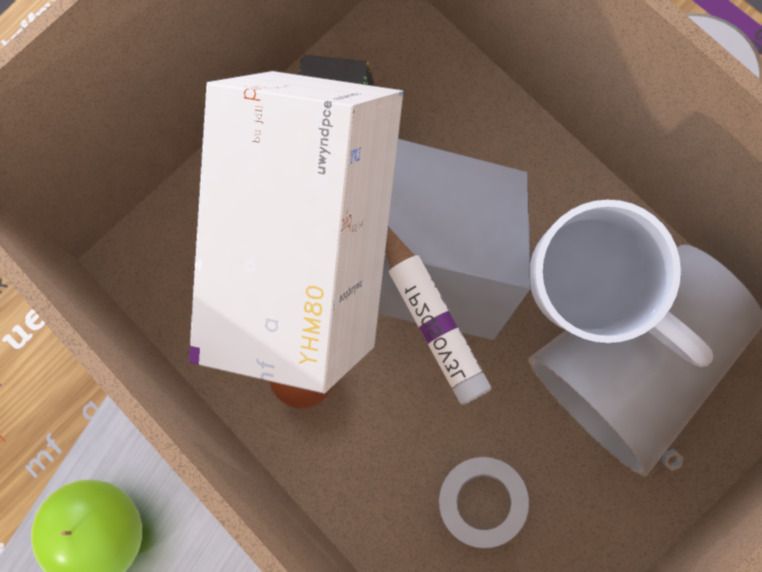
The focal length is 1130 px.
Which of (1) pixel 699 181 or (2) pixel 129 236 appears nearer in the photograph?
(1) pixel 699 181

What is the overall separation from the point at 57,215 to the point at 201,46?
0.437 ft

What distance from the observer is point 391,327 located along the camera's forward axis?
706mm

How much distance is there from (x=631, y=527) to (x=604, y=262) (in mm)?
167

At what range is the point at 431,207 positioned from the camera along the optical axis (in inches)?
23.54

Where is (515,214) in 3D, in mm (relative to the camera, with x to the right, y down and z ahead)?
(73, -38, 613)

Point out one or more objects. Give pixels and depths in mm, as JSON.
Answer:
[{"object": "cup", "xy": [650, 369], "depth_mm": 600}, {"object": "marker", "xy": [435, 321], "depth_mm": 555}]

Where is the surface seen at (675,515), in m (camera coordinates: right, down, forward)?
(0.173, 0.135, 0.666)

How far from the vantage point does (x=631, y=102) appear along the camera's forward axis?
60.6 centimetres

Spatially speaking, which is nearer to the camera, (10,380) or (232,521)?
(232,521)

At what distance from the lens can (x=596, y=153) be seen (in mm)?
713

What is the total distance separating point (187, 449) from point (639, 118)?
11.86 inches

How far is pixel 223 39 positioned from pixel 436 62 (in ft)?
0.500

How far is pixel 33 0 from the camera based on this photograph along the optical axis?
783 millimetres

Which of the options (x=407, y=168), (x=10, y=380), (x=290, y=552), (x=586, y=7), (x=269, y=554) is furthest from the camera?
(x=10, y=380)

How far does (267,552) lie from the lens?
1.539 ft

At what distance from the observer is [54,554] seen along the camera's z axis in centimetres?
64.2

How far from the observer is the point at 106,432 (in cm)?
71.2
